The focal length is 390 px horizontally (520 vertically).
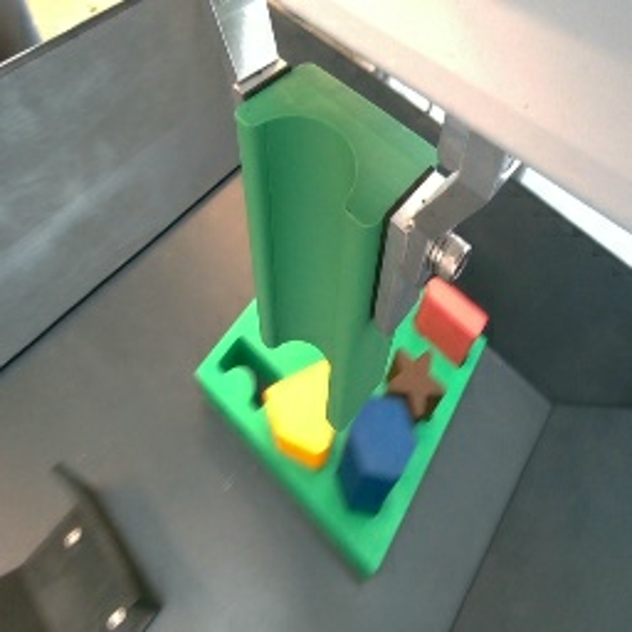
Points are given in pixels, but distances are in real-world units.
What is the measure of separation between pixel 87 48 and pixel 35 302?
25.0cm

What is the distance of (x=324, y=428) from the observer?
335 mm

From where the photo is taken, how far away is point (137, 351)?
469 millimetres

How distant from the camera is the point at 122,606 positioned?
356 mm

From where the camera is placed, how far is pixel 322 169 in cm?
13.5

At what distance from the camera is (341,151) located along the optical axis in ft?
0.41

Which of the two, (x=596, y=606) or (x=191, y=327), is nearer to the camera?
(x=596, y=606)

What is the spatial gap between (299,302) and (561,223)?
338mm

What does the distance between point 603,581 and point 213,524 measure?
350 mm

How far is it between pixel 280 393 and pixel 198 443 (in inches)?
5.42

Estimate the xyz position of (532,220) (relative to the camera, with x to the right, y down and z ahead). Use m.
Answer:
(0.235, -0.075, 0.403)

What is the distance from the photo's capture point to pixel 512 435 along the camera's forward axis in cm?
44.3

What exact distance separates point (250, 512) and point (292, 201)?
0.32 m

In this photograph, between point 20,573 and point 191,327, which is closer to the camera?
point 20,573

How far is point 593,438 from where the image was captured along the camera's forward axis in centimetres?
40.1

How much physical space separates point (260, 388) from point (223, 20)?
350 millimetres

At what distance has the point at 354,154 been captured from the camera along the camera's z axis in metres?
0.12

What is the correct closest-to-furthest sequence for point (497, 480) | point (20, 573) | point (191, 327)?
point (20, 573) < point (497, 480) < point (191, 327)

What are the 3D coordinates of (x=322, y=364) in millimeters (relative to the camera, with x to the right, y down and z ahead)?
(12, 34, 359)

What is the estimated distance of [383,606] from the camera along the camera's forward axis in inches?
14.58

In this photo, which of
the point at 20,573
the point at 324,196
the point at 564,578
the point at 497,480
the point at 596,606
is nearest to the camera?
the point at 324,196

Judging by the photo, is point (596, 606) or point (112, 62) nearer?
point (596, 606)

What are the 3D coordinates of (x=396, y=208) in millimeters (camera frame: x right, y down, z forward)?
(25, -23, 110)
